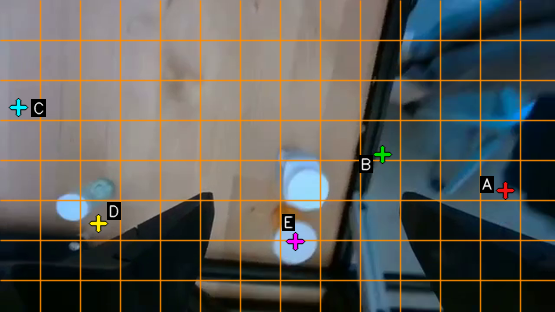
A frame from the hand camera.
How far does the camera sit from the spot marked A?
46.8 in
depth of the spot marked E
11.2 in
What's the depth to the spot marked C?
11.3 in
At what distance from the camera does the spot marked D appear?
12.6 in
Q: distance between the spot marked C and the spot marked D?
5.7 in
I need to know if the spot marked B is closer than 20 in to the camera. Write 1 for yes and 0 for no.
0
